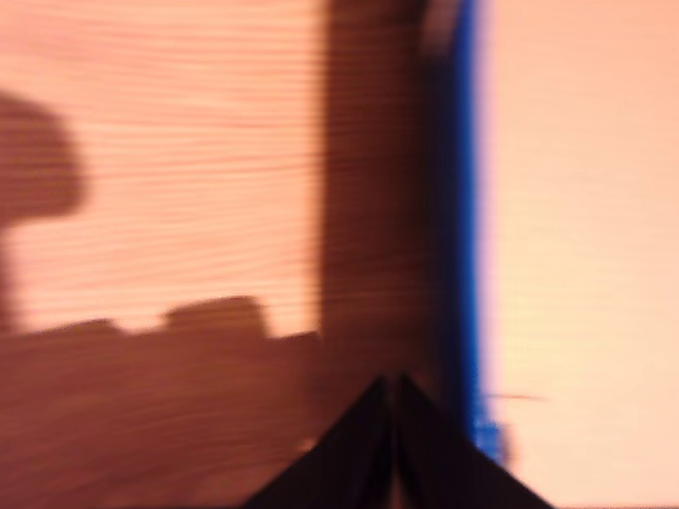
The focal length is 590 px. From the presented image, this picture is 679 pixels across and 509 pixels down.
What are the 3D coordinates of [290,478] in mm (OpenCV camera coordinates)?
(-7, 33, 88)

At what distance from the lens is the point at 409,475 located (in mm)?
103

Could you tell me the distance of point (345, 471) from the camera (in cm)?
8.9

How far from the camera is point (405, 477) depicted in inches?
4.29

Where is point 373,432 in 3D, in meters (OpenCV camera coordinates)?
(0.006, 0.031, 0.102)

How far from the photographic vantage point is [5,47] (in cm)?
15.1

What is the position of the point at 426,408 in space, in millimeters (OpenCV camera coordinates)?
(17, 29, 111)

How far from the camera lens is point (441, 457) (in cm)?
9.1

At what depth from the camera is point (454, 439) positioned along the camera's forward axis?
98 millimetres

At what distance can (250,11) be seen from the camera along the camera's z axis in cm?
19.2

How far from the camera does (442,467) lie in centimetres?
8.8

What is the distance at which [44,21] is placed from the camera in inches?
6.15
